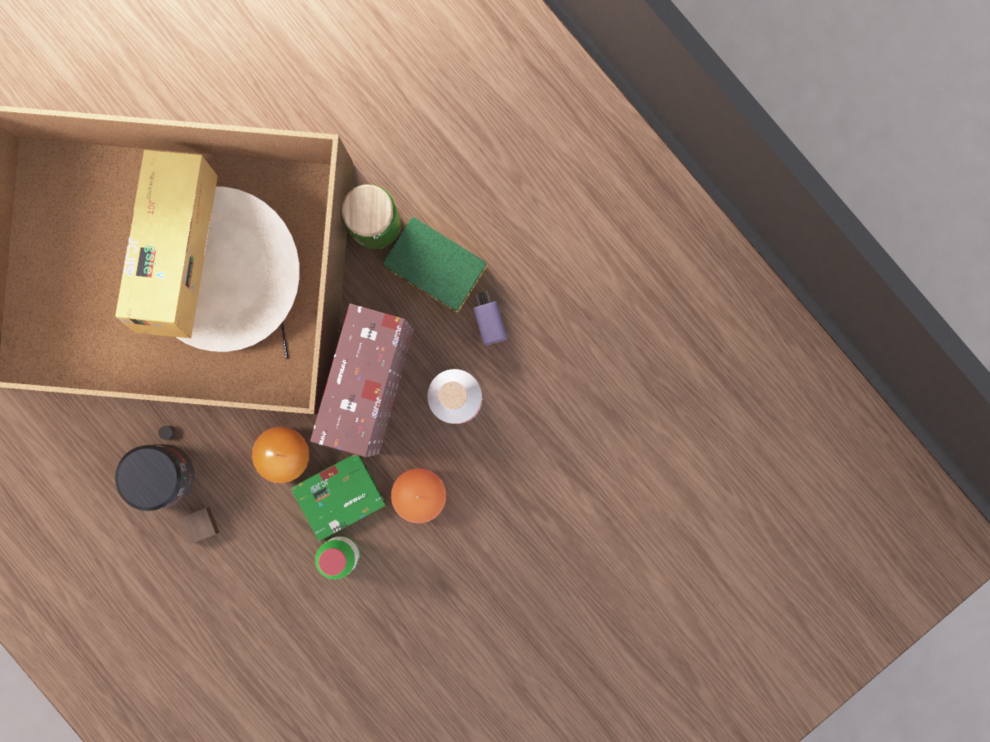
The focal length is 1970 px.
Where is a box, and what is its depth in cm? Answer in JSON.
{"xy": [338, 496], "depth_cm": 228.5}
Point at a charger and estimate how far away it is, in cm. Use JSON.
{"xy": [489, 321], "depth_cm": 228.9}
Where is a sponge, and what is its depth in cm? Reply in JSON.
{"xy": [435, 264], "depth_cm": 228.6}
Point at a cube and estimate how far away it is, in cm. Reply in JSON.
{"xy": [199, 525], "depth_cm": 228.0}
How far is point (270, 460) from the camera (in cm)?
225.5
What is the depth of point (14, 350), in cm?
231.5
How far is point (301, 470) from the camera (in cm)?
227.3
